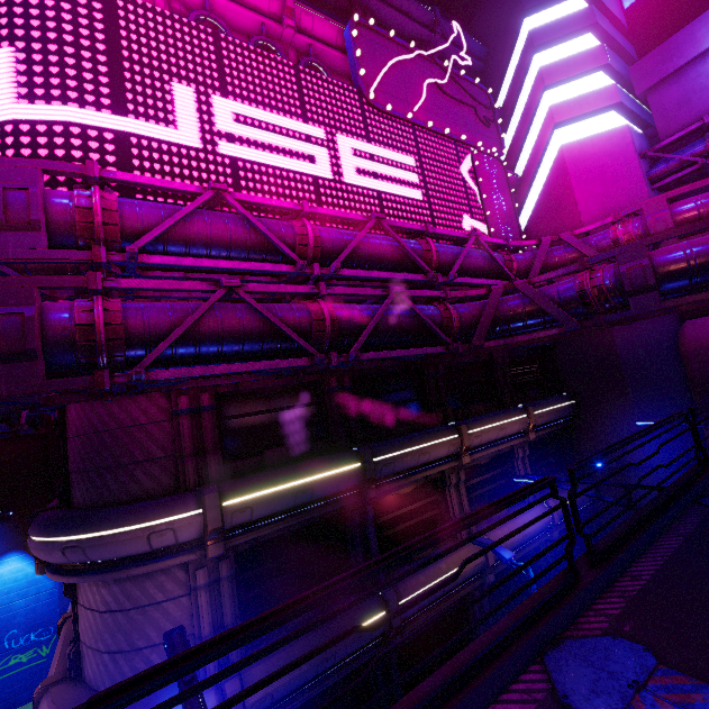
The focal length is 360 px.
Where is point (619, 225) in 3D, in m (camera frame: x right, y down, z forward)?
(11.21, -5.46, 15.14)

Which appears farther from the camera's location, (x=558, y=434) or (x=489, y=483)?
(x=558, y=434)

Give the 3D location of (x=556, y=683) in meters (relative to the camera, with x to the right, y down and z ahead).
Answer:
(1.76, 2.86, 3.13)

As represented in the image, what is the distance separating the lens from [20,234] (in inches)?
273

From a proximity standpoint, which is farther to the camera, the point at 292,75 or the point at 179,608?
the point at 292,75

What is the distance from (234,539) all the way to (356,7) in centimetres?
2448

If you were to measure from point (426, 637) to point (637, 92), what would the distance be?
2894cm

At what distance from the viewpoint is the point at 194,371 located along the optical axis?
765 cm

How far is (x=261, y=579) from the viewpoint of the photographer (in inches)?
435

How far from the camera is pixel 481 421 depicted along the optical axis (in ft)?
52.6

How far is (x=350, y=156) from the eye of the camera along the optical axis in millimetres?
13824

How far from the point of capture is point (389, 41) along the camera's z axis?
16.6 metres

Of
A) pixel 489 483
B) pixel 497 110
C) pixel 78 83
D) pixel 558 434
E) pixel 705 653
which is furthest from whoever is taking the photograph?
pixel 497 110

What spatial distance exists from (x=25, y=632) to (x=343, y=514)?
17.5 meters

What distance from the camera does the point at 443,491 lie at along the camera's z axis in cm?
1542

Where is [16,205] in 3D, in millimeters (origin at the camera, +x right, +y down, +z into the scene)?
(-6551, -2896, 6969)

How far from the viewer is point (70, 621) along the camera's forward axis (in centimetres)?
1373

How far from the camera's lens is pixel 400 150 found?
51.0ft

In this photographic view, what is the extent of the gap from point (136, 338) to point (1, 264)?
107 inches

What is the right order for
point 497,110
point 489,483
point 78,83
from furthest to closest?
point 497,110
point 489,483
point 78,83

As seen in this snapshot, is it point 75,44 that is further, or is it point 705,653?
point 75,44

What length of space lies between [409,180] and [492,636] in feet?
51.6

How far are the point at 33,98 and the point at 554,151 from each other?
2378 centimetres
